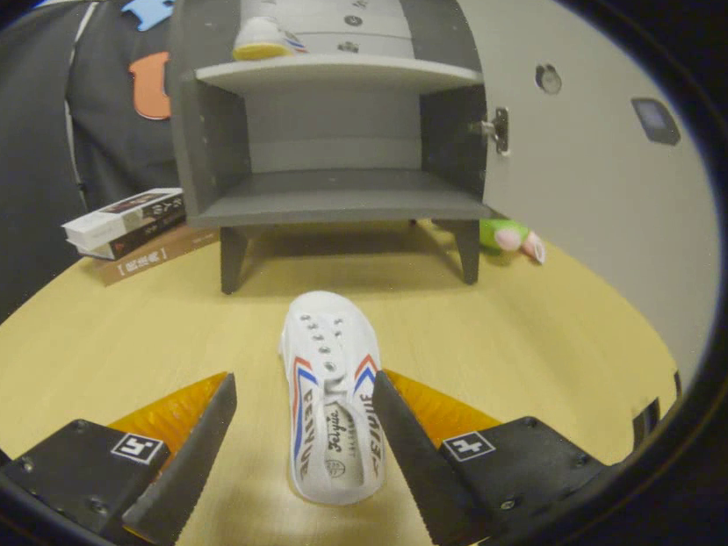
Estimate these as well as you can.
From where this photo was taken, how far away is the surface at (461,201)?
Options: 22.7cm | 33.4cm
33.4cm
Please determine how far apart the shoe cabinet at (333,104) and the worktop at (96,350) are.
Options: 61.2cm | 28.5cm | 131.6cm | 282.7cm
61.2cm
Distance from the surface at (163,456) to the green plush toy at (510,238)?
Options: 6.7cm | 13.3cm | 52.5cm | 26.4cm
52.5cm
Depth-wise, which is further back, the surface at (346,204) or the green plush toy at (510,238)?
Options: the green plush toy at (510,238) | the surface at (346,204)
the green plush toy at (510,238)
